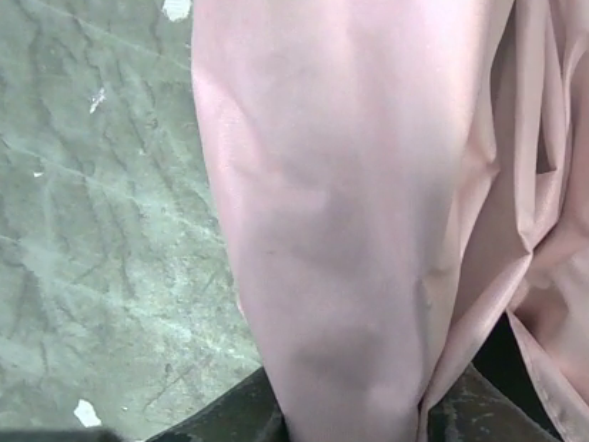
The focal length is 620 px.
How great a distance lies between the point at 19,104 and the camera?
0.16 m

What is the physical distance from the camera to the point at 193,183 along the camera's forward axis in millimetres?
161

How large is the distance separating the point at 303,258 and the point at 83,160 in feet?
0.31

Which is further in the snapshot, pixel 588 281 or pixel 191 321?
pixel 191 321

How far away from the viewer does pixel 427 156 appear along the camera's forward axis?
0.08m

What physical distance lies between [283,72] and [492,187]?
0.126 feet

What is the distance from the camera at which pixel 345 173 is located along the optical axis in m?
0.08

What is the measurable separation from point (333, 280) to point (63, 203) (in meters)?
0.10

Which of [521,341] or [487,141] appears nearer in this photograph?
[487,141]

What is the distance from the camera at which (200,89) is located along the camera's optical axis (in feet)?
0.32

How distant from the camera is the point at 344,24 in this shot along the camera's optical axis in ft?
0.27

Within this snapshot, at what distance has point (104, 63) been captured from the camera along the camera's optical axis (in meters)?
0.16

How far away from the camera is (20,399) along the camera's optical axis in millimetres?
183

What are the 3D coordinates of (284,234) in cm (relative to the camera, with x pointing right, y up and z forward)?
(-0.1, -0.2, 8.8)

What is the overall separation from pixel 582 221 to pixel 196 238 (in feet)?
0.32

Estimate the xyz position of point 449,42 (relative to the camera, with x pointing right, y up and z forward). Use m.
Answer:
(0.019, 0.022, 0.076)

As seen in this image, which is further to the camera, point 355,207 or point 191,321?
point 191,321

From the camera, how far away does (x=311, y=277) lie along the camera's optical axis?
8.7 cm

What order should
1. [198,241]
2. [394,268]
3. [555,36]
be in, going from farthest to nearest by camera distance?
[198,241], [555,36], [394,268]

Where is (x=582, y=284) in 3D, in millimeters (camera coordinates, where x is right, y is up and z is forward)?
(53, -12, 106)

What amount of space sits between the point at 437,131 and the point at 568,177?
0.137 feet

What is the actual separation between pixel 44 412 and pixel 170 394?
36 millimetres

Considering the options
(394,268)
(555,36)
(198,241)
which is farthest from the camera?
(198,241)
